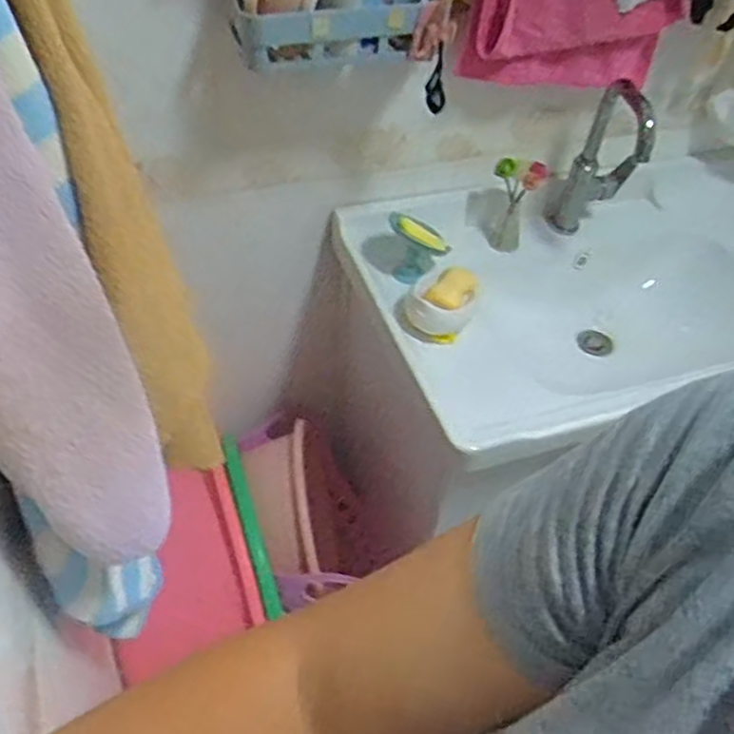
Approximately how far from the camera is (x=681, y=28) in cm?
97.6

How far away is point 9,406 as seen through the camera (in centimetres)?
46.1

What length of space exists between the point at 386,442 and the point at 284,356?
0.256 m

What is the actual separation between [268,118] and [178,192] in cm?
19.9

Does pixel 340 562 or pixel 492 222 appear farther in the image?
pixel 340 562

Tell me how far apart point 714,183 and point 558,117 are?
0.285m

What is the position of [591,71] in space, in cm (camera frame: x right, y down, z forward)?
(30.7, -40.3, 101.2)

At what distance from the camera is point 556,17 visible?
90.1cm

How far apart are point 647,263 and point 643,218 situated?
0.074 metres

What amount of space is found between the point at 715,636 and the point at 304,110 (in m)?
0.858

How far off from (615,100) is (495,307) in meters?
0.339

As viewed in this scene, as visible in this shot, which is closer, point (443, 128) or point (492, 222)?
point (443, 128)

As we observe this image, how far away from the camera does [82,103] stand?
1.619ft

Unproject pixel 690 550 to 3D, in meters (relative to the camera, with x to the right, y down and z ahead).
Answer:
(0.101, 0.058, 0.232)

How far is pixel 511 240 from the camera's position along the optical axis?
1159mm

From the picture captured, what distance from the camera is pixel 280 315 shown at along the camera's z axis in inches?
50.70

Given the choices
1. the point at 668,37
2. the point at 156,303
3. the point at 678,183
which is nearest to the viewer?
the point at 156,303

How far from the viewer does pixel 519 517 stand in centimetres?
29.9

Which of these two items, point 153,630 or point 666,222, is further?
point 666,222

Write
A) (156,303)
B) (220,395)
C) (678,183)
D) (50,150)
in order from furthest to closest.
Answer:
(220,395) > (678,183) > (156,303) > (50,150)

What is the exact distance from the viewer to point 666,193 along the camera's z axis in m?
1.173

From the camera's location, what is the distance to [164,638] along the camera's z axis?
1.031m

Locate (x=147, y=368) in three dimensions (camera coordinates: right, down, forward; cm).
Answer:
(-17.9, 0.1, 60.4)
